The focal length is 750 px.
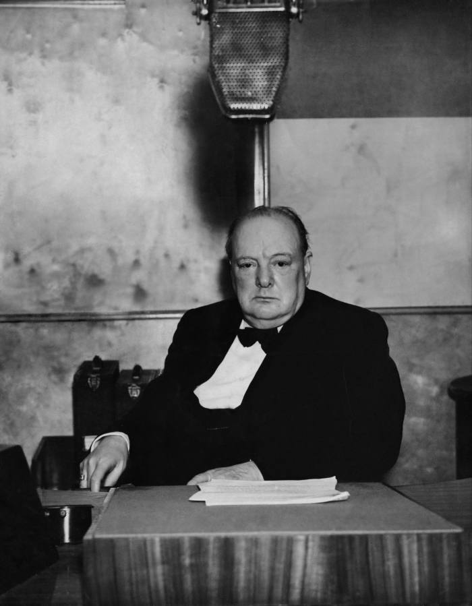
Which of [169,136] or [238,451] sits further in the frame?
[169,136]

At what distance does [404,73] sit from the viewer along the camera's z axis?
4020mm

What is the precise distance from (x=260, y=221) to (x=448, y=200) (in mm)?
1892

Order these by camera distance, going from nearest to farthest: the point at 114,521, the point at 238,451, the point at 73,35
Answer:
the point at 114,521 → the point at 238,451 → the point at 73,35

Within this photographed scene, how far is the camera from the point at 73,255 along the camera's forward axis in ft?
13.0

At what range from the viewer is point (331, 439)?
7.57 ft

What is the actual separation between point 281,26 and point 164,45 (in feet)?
5.43

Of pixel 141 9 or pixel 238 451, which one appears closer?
pixel 238 451

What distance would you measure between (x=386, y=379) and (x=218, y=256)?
1.80m

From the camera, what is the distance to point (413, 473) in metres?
4.09

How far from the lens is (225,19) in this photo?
238cm

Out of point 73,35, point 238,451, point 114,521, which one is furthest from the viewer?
point 73,35

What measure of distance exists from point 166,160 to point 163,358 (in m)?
1.05

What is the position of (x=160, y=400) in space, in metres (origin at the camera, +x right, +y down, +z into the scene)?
(-0.26, 0.33, 2.56)

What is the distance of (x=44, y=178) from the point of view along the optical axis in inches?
155

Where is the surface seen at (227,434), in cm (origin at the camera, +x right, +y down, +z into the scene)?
(-3, 42, 240)

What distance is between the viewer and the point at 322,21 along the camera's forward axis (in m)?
4.00

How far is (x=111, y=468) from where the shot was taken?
7.03ft

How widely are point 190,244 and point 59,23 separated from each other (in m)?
1.32

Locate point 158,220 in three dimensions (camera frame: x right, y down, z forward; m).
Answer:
(-0.41, -0.44, 3.97)

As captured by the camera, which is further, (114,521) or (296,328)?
(296,328)

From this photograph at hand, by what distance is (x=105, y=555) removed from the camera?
1094mm

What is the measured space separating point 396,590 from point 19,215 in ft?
10.7
